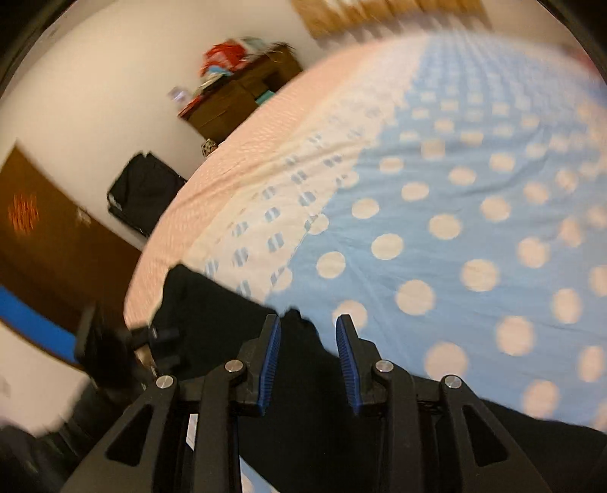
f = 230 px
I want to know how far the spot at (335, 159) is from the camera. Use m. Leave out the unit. 0.307
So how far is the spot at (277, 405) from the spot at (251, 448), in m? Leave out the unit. 0.058
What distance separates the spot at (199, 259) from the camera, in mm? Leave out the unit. 347
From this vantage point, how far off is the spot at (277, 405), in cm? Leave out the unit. 17.0
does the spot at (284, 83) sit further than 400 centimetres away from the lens No
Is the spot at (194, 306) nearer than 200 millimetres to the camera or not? No
